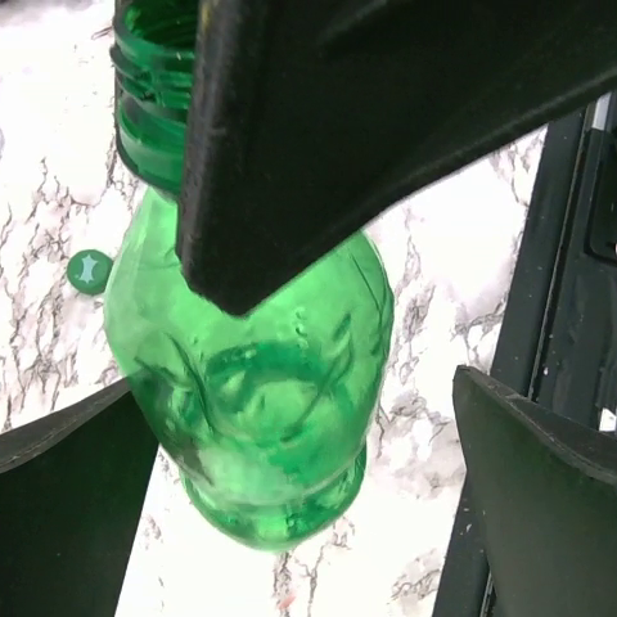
left or right for the green bottle seen at column 251, row 437
Tell me briefly.
=> The green bottle seen at column 251, row 437? left.
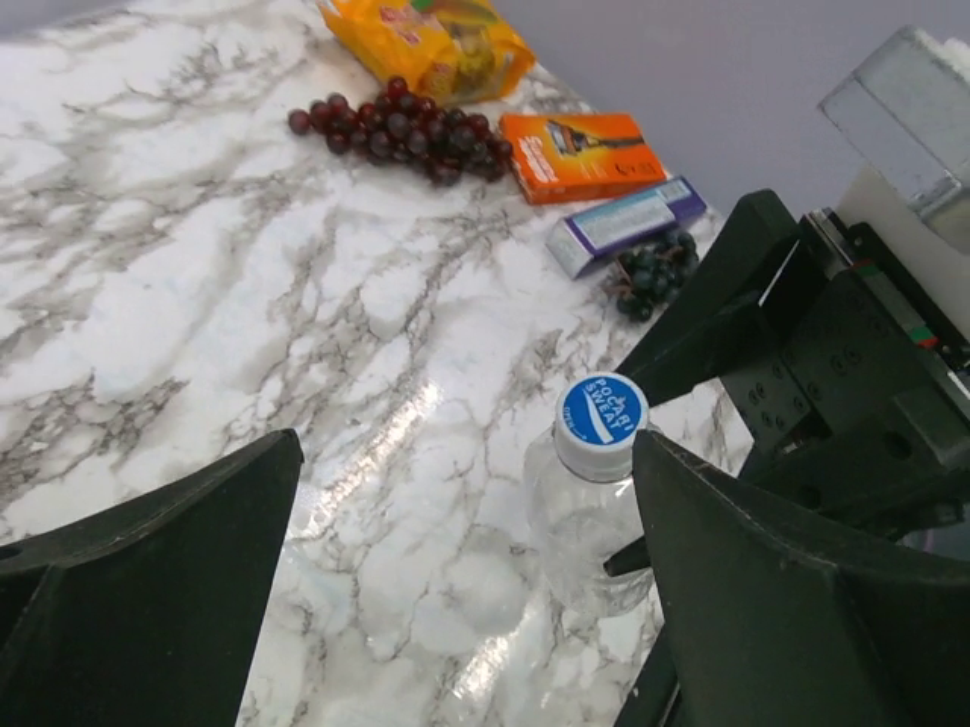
left or right for the cap
Tell me briefly.
=> The cap? right.
